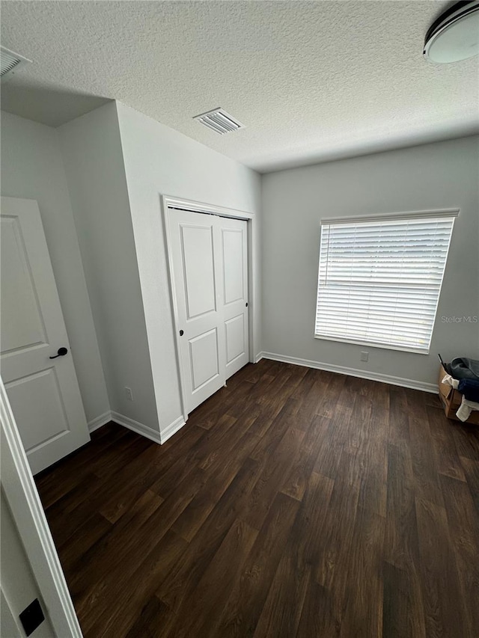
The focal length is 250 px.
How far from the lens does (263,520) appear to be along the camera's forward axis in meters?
1.63

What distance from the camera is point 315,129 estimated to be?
2.14 metres

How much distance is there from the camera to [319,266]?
3.29 metres

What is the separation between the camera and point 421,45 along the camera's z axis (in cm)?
125

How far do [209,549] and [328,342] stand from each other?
2647mm

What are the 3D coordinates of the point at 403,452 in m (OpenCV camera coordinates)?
(1.38, 1.13, 2.12)

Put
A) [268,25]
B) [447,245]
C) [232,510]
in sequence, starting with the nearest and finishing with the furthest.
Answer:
[268,25] → [232,510] → [447,245]

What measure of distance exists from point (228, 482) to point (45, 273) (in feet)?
6.96

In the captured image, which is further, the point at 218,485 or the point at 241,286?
the point at 241,286

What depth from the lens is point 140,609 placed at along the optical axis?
1229mm

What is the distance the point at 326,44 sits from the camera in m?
1.23

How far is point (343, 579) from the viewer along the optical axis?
1328 millimetres

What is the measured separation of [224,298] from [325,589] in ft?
8.13

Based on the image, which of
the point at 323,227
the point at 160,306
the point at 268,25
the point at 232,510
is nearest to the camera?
the point at 268,25

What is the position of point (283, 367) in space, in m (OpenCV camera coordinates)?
(0.64, 0.71, 3.69)

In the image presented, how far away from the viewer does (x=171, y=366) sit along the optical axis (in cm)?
231

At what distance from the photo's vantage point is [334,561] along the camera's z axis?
1403 mm

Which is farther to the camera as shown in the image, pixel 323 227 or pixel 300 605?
pixel 323 227

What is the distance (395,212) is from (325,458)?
2.59m

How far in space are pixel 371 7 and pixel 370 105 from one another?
2.80ft

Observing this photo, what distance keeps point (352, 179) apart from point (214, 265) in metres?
1.87

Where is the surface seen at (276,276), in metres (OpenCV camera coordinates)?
(0.53, -0.62, 3.63)

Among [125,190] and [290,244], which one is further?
[290,244]
